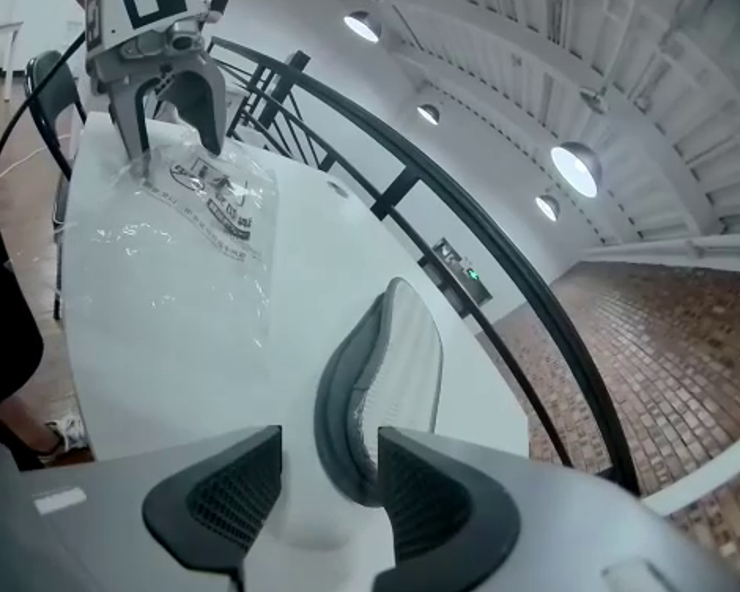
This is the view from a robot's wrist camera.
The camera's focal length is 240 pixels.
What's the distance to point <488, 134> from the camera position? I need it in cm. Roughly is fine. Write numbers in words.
four hundred fifty-one centimetres
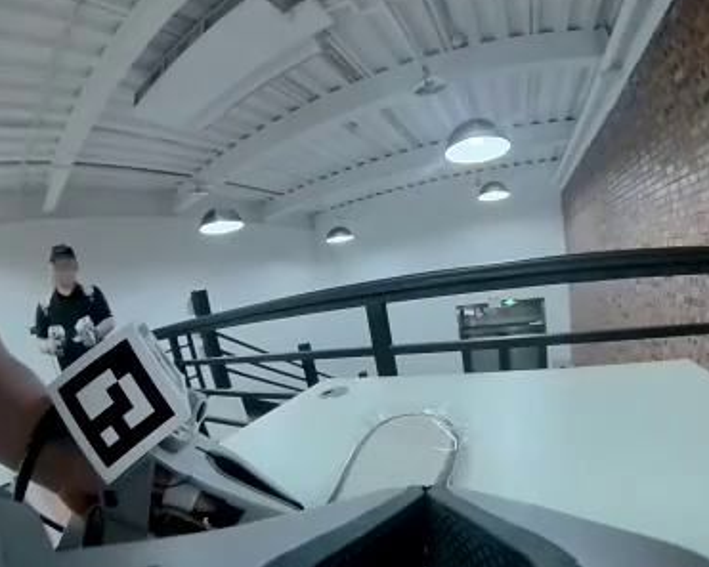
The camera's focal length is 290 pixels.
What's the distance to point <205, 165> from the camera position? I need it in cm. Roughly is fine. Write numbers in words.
three hundred ninety-one centimetres
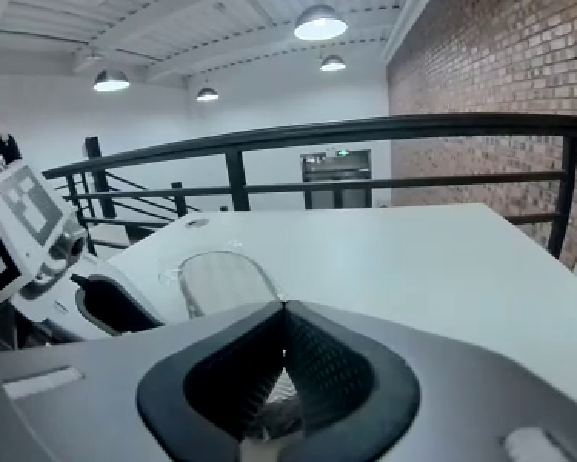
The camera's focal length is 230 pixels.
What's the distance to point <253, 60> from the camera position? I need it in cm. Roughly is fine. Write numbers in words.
four hundred seventy centimetres
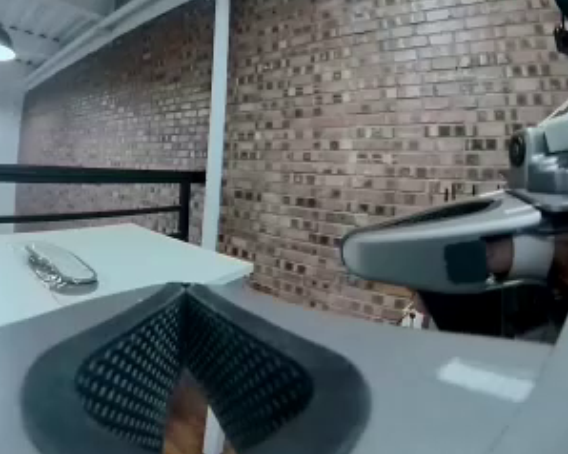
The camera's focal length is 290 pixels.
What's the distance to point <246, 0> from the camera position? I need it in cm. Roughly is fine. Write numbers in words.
one hundred sixty-three centimetres
